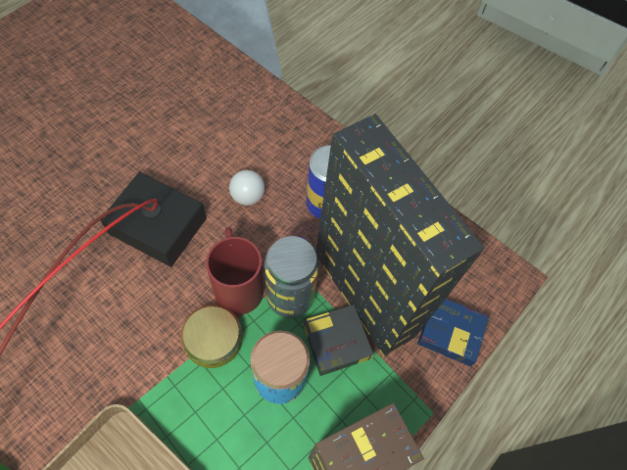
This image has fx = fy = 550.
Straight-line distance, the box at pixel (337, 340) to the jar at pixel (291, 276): 14.3 cm.
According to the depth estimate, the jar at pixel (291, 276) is 70.1 cm from the camera.
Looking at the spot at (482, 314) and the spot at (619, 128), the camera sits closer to the spot at (482, 314).
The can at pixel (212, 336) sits 77.0 cm from the camera.
